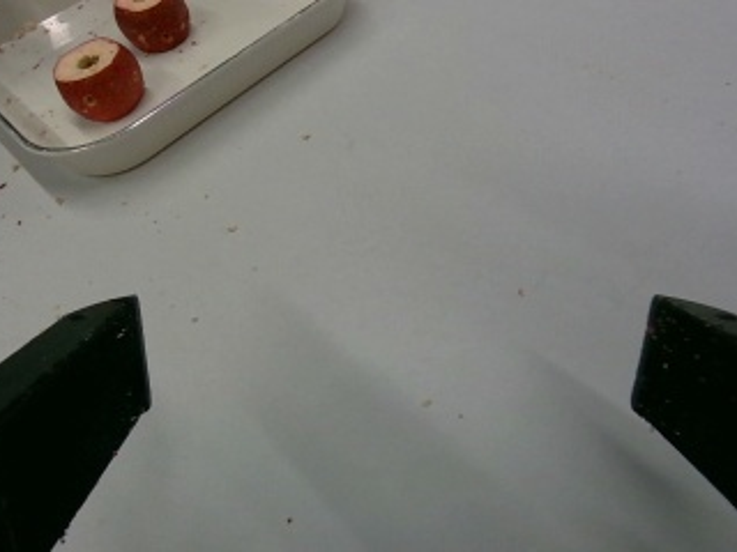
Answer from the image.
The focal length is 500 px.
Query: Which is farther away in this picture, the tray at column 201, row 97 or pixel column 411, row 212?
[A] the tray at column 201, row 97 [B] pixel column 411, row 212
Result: [A]
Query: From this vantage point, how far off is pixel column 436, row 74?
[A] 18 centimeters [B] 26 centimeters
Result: [A]
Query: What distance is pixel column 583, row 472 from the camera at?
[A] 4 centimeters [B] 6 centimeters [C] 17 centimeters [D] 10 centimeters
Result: [D]
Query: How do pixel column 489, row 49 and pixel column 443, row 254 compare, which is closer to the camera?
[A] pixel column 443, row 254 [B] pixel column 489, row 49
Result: [A]
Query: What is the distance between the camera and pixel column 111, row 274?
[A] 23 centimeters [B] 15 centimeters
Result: [B]
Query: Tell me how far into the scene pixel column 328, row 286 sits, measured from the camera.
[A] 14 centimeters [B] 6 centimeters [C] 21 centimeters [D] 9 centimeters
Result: [A]
